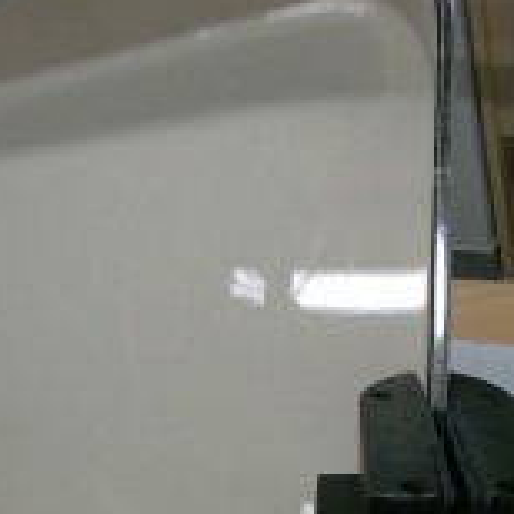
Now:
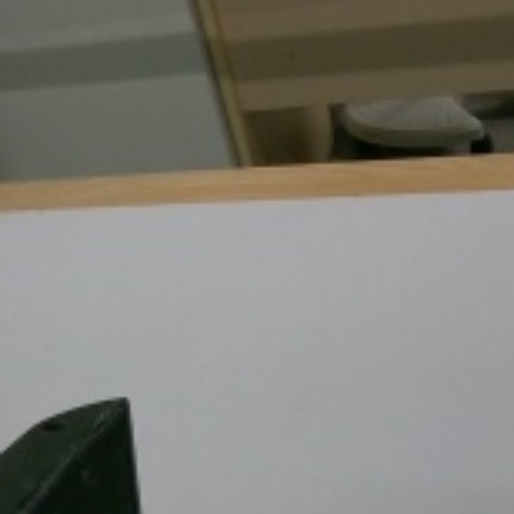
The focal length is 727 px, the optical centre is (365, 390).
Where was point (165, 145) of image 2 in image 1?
hidden
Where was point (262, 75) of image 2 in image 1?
out of view
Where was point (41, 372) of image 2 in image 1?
out of view
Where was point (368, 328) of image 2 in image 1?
out of view
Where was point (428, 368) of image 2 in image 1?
out of view
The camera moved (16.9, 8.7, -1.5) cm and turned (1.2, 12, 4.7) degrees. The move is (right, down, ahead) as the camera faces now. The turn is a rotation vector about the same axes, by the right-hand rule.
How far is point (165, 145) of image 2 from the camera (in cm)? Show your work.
Same point in image 1: hidden, so can't triangulate
Depth ≈ 148.2 cm
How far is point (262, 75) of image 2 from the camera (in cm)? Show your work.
Same point in image 1: out of view, so can't triangulate
Depth ≈ 138.2 cm
